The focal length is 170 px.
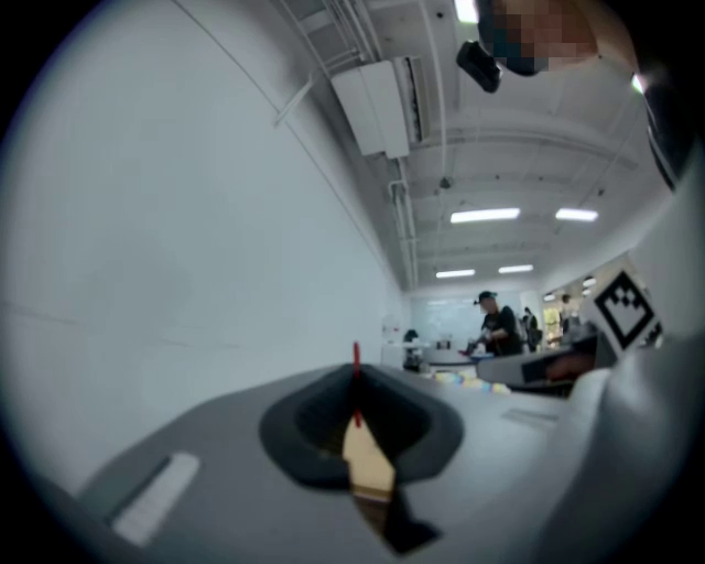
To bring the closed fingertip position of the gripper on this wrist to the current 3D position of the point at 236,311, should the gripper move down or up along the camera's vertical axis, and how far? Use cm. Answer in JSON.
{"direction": "down", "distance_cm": 4.5}

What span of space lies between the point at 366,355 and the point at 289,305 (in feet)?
3.987

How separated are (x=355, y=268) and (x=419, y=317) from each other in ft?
14.012

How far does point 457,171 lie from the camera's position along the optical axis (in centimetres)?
215.6

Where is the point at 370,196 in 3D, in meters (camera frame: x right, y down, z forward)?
(0.278, -1.327, 2.395)

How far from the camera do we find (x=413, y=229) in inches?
100.05

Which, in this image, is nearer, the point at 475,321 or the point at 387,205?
the point at 387,205

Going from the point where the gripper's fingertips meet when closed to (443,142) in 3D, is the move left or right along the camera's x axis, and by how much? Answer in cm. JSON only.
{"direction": "right", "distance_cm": 98.0}

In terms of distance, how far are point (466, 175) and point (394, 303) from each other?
2.952m

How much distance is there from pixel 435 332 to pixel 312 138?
17.640 feet

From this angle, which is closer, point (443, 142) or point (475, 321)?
point (443, 142)

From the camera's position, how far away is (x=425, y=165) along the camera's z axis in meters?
2.208

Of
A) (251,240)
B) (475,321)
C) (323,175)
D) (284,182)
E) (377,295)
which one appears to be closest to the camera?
(251,240)

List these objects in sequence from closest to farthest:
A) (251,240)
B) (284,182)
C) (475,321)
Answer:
(251,240)
(284,182)
(475,321)

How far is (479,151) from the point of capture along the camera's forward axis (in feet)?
5.649

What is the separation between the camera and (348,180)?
162.7 cm

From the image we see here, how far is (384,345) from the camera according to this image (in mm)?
2292

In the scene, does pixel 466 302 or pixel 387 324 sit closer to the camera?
pixel 387 324

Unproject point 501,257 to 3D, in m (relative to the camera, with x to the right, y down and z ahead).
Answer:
(4.753, -0.799, 4.227)

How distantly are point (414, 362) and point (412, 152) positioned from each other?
324.5cm

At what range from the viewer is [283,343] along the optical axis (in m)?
0.675

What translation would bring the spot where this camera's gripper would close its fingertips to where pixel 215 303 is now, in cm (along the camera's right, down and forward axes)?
(-43.2, 1.3, 31.6)

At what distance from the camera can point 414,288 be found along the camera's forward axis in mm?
5259

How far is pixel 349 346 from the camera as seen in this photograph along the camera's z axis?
1299 mm

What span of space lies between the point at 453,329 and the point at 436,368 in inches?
158.43

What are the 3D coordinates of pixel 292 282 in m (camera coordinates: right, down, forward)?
(-0.288, 0.002, 0.768)

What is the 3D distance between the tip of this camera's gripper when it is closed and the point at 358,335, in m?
1.459
